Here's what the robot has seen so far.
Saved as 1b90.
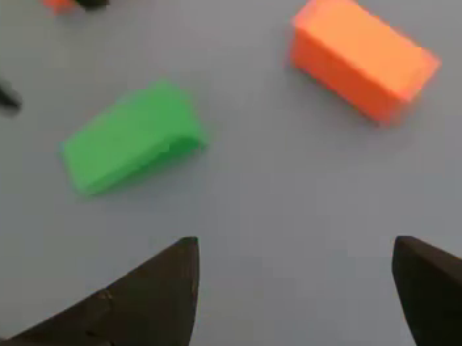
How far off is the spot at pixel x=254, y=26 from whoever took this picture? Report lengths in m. approx. 0.229m
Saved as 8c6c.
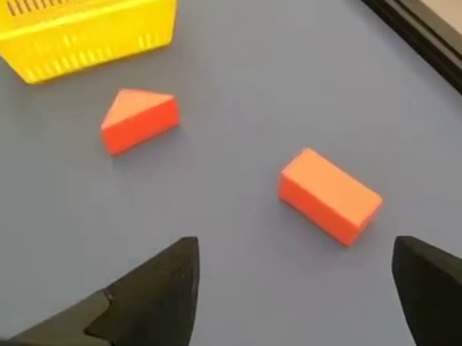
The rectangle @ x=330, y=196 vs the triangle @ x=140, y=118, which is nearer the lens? the rectangle
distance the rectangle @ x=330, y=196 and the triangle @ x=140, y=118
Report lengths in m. approx. 0.142m
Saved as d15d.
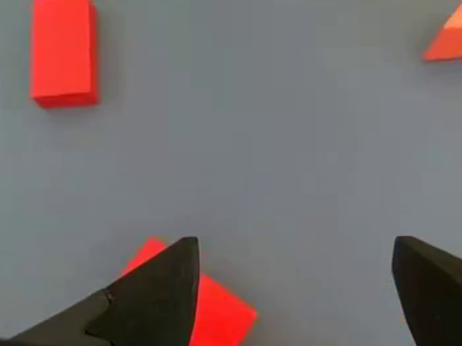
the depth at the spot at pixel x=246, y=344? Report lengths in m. approx. 0.195m
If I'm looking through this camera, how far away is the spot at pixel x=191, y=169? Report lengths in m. approx. 0.220m
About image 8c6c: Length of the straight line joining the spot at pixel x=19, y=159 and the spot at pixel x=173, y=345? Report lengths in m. approx. 0.272m
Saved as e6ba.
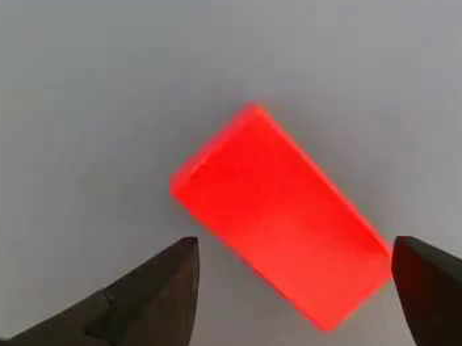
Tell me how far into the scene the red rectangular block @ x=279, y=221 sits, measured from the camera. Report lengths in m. approx. 0.108m
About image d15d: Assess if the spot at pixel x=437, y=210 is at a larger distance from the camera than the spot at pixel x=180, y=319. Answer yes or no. yes
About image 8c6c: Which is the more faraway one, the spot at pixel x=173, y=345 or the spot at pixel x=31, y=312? the spot at pixel x=31, y=312
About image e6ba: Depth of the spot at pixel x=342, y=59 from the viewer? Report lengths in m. approx. 0.114m
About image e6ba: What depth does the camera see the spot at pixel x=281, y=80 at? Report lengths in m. approx. 0.115m
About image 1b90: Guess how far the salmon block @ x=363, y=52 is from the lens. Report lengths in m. approx. 0.191m
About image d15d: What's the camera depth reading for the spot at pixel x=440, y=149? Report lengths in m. approx. 0.222m
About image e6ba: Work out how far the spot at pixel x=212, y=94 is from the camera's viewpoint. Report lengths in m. approx. 0.115m
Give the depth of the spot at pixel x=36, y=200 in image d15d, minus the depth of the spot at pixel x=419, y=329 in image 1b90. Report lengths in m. 0.127m
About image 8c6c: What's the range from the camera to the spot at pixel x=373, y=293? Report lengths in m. approx. 0.256m
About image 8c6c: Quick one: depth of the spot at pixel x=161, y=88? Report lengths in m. approx. 0.353m
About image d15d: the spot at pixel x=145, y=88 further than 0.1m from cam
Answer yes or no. yes
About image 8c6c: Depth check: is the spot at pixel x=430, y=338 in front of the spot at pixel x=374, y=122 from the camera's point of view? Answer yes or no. yes
